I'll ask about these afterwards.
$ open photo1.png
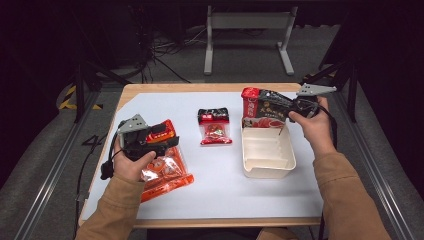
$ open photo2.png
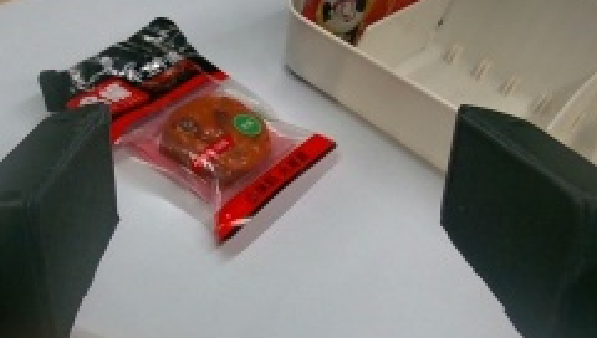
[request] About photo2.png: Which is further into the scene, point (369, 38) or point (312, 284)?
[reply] Point (369, 38).
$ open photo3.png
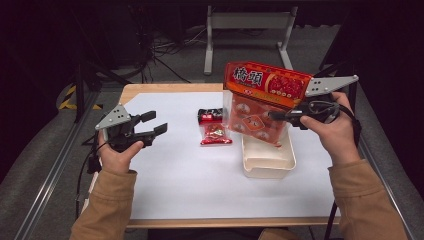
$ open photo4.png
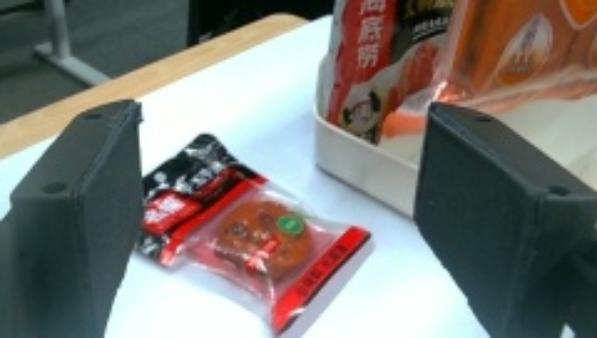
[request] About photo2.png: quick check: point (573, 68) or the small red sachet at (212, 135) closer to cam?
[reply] The small red sachet at (212, 135).
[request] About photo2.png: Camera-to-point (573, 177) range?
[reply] 8.2 cm.
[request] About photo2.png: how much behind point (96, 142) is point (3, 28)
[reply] 27.1 cm.
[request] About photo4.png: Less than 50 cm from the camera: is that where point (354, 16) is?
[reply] Yep.
